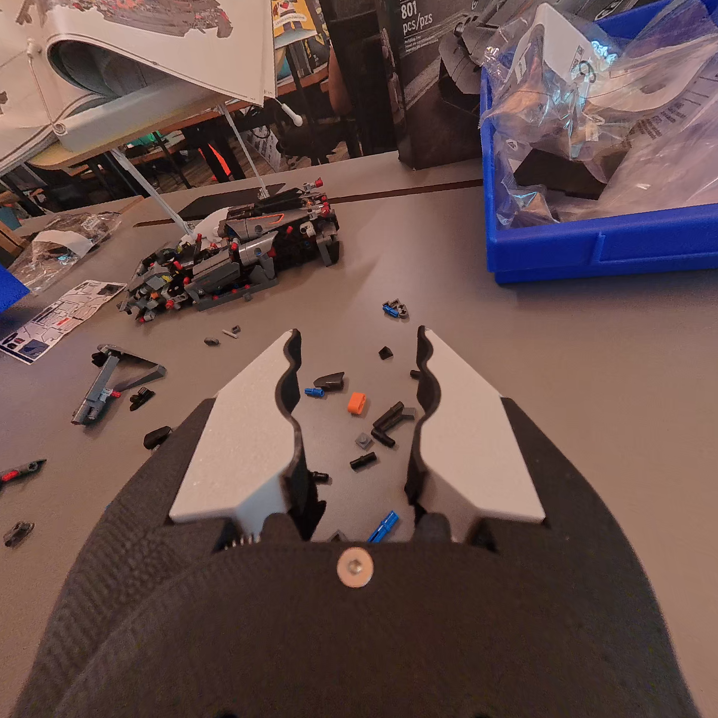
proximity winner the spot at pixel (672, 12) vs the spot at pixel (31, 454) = spot at pixel (672, 12)
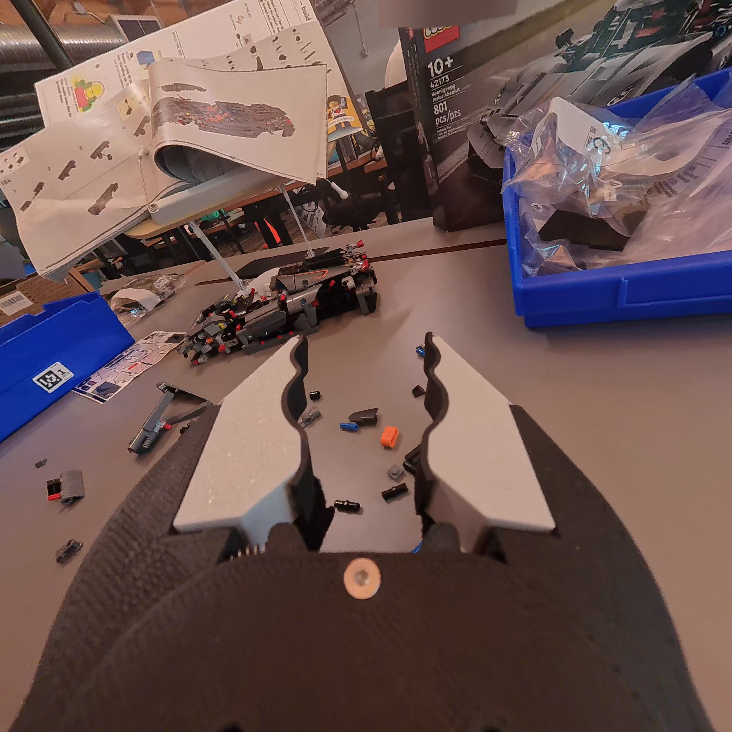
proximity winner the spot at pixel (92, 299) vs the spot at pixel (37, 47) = spot at pixel (92, 299)
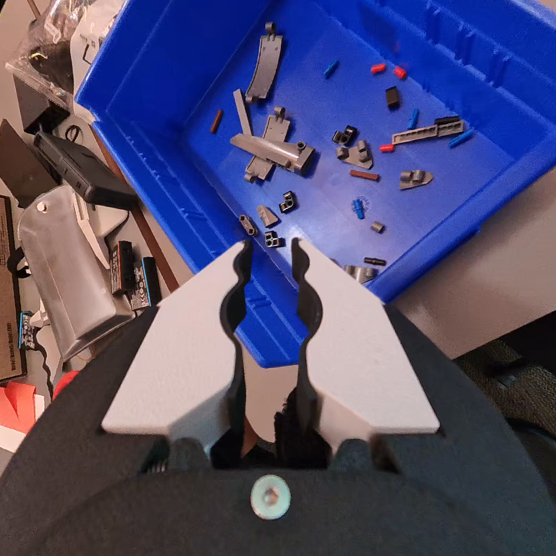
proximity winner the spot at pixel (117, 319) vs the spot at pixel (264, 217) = spot at pixel (264, 217)
